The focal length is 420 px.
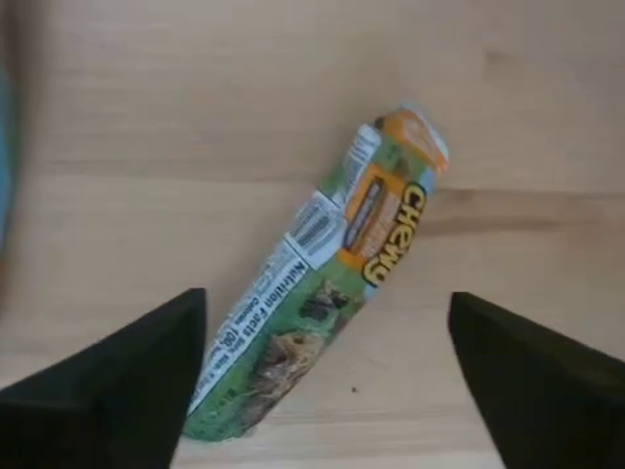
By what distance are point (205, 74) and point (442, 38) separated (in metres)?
0.080

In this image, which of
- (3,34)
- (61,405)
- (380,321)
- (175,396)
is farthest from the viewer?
(380,321)

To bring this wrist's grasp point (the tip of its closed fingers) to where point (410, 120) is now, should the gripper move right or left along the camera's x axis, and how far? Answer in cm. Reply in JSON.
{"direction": "right", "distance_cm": 2.6}

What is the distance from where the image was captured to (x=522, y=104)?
0.494ft

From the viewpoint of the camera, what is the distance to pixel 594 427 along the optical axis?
2.47 inches

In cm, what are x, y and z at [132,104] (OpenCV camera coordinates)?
(-6.0, -4.3, 13.5)

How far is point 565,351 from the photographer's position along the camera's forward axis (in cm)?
7.0

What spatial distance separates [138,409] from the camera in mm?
63

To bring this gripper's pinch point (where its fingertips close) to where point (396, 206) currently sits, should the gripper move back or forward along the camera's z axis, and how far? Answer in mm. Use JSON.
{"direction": "forward", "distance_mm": 24}

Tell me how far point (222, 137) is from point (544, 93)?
0.114 meters

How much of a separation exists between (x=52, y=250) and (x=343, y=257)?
105 millimetres

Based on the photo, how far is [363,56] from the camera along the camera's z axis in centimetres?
13.9

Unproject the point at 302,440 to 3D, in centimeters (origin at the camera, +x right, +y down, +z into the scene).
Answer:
(-0.5, 9.3, 18.8)

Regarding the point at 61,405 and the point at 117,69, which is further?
the point at 117,69

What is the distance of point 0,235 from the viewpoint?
130mm

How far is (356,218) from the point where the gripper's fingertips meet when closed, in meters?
0.034

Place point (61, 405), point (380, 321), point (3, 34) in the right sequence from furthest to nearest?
point (380, 321)
point (3, 34)
point (61, 405)

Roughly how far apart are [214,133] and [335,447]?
0.147 metres

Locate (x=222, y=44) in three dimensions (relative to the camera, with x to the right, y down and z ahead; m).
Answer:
(-0.029, -0.061, 0.133)

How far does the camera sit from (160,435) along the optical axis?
71 millimetres

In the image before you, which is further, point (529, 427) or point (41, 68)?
point (41, 68)

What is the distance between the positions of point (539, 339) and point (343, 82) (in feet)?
0.329

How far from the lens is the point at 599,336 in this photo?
0.187m

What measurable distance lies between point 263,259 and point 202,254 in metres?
0.023

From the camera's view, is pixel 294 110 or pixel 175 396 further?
pixel 294 110

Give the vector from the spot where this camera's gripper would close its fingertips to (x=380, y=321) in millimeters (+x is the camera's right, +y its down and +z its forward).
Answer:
(22, 17, 63)

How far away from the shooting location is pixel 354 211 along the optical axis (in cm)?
13.3
